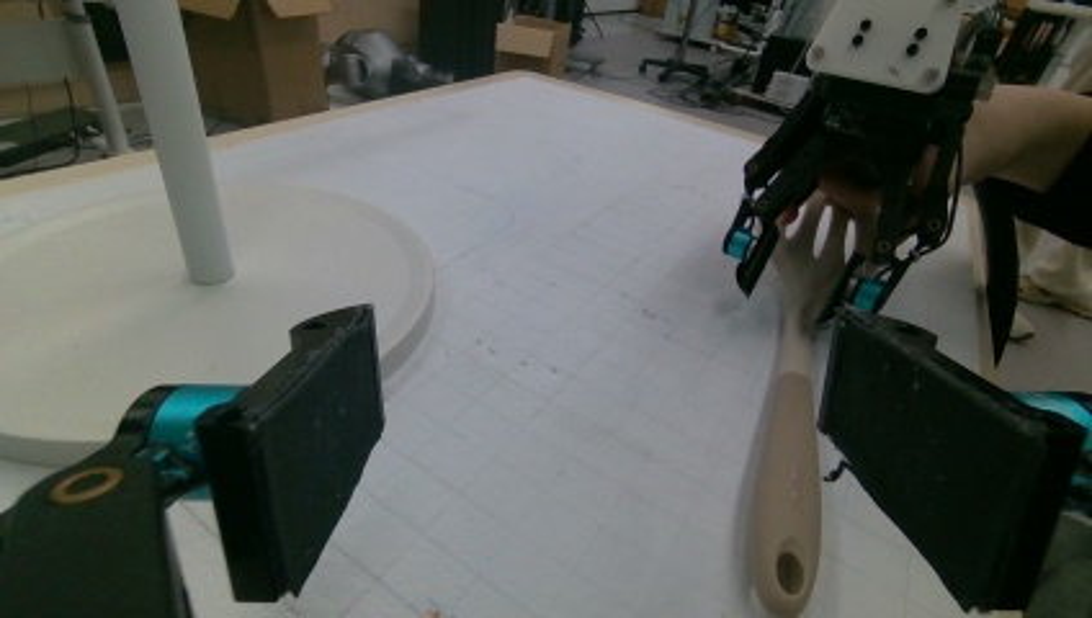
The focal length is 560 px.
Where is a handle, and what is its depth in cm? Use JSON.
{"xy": [784, 534], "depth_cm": 18.2}
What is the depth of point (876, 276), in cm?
27.4
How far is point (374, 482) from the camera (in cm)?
19.6
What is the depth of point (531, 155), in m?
0.48
